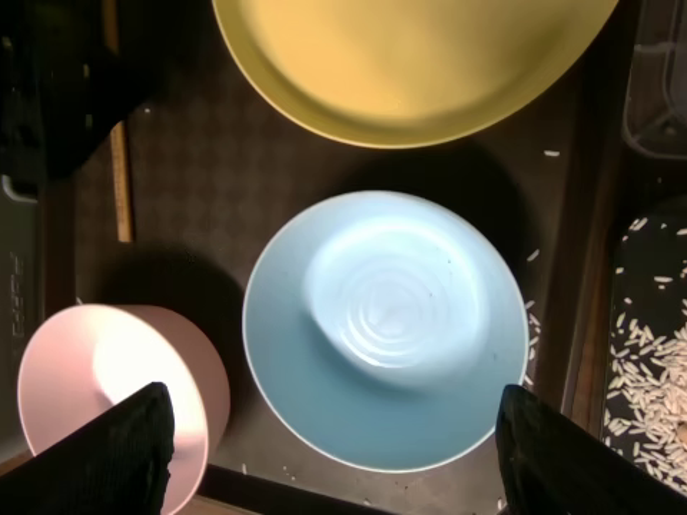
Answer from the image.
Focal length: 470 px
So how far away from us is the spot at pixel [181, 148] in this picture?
approximately 25.8 cm
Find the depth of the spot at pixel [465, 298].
approximately 22.6 cm
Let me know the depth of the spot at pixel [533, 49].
approximately 20.5 cm
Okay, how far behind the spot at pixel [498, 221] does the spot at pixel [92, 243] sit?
approximately 6.1 cm
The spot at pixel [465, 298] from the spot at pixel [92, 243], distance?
approximately 22.3 cm
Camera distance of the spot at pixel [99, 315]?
approximately 24.3 cm
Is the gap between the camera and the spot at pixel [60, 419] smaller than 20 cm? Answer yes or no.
no
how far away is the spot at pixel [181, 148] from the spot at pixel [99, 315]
approximately 10.2 cm
